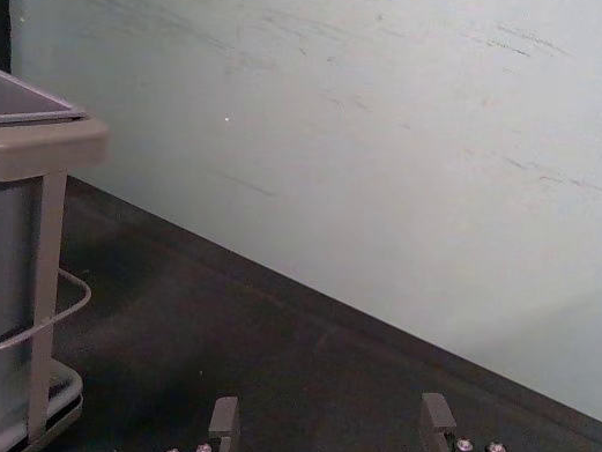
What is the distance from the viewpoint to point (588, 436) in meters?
0.372

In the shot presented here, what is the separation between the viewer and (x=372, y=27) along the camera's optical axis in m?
0.625

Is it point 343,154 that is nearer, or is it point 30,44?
point 343,154

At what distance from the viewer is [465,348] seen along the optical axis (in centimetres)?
73.7

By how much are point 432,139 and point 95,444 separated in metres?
0.559

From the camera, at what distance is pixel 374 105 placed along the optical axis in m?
0.657

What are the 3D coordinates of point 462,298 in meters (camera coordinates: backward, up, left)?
(-0.710, -0.115, -0.254)

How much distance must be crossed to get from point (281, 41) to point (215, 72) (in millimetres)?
117

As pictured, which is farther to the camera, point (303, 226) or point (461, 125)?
point (303, 226)

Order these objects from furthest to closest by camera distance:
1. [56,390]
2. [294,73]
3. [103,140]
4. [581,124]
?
[294,73], [581,124], [56,390], [103,140]

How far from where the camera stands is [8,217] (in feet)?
0.521

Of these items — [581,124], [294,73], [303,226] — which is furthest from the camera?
[303,226]

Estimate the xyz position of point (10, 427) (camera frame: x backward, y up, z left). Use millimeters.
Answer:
(-207, -94, 136)

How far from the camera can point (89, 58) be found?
30.25 inches

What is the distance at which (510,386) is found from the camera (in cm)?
40.4

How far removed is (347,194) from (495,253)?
0.237 meters

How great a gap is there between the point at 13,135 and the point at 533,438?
39.6 cm

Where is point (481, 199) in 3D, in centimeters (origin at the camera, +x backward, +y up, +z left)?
(-65.3, 3.8, -25.8)

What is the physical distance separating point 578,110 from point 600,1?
0.123 meters

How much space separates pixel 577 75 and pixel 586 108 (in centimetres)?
4.2

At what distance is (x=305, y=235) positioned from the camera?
0.757 m

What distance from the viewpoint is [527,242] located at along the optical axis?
65.2 centimetres

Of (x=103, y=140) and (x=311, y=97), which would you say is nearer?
(x=103, y=140)
